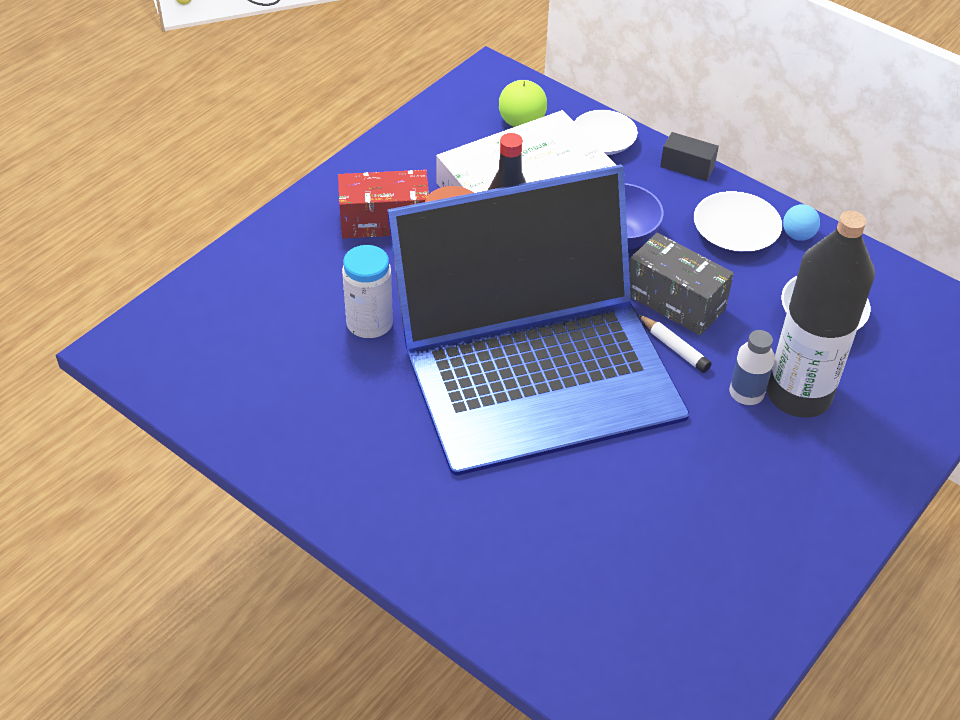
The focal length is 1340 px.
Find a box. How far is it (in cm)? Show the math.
Pixel: (689, 156)
Endpoints: (663, 148), (714, 164)
Size in the image = sqrt((714 - 663)^2 + (164 - 148)^2) = 53 px
Real size: about 8.1 cm
Distance = focal length * real size / size in the image = 1340 * 8.1 / 53 = 204.8 cm
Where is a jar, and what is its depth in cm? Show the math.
Pixel: (367, 291)
Endpoints: (364, 245), (371, 337)
Size in the image = sqrt((371 - 364)^2 + (337 - 245)^2) = 92 px
Real size: about 13.0 cm
Distance = focal length * real size / size in the image = 1340 * 13.0 / 92 = 189.3 cm
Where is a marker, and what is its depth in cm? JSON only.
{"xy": [677, 344], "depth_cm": 181.7}
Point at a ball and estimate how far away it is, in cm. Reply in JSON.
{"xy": [801, 222], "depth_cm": 194.5}
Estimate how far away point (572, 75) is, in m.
2.483
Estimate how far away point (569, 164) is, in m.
2.000
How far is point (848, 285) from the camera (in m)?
1.581
